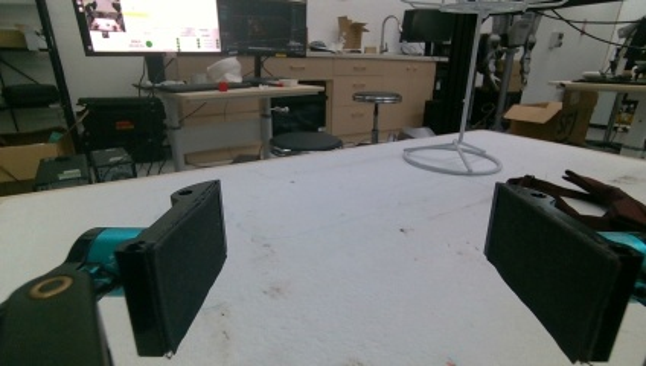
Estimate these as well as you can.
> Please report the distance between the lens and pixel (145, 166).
Approx. 205.4 cm
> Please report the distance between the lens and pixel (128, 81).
Approx. 255.3 cm
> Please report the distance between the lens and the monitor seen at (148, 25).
Approx. 144.6 cm
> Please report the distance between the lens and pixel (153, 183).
Approx. 38.6 cm
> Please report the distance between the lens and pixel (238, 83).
Approx. 169.7 cm
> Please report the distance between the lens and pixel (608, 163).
Approx. 53.6 cm
